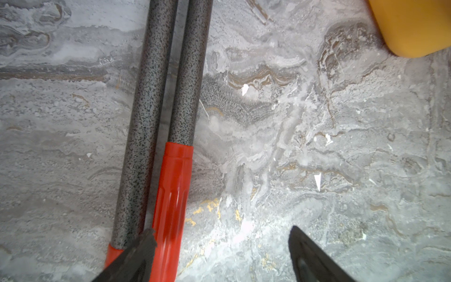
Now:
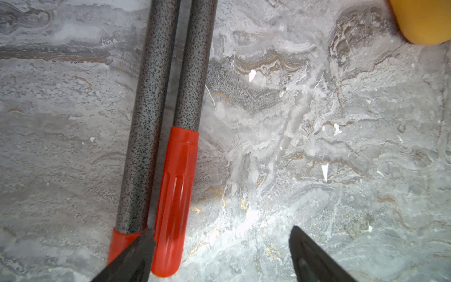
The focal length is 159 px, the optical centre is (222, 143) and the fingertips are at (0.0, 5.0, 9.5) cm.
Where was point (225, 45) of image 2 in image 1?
[218, 61]
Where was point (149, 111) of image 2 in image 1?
[144, 128]
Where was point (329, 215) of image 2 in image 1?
[323, 224]
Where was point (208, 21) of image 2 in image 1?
[200, 41]
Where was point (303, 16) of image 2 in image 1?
[292, 32]
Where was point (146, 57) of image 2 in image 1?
[141, 77]
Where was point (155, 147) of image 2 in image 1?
[150, 162]
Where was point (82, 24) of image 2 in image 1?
[80, 45]
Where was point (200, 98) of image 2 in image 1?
[194, 114]
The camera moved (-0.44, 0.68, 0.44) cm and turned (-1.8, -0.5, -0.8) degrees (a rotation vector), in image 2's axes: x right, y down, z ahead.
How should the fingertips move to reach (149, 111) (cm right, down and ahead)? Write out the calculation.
In image 1: (144, 128)
Lens distortion: small, but non-square pixels can throw off triangulation
Depth ≈ 11.8 cm
Right of the camera = (x - centre x) · depth / focal length = (149 - 222) · 11.8 / 159 = -5.4 cm
Down from the camera = (y - centre y) · depth / focal length = (111 - 143) · 11.8 / 159 = -2.4 cm
Offset = (right, down, depth) - fingertips = (-5.4, -2.4, 11.8) - (0.0, 5.0, 9.5) = (-5.4, -7.4, 2.3) cm
Would the fingertips close on that exact spot? no
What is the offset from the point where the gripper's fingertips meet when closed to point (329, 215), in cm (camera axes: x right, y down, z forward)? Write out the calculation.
In image 1: (323, 224)
Lens distortion: small
With the camera's turn undone = (323, 224) rotated by (1.8, 0.5, 0.8) degrees = (322, 220)
Parallax in x = 322 - 329 = -7 px, too small to triangulate
Depth ≈ 18.0 cm
Right of the camera ≈ 12.2 cm
Down from the camera ≈ 7.6 cm
Offset = (right, down, depth) - fingertips = (12.2, 7.6, 18.0) - (0.0, 5.0, 9.5) = (12.2, 2.6, 8.5) cm
Would the fingertips close on that exact spot? no
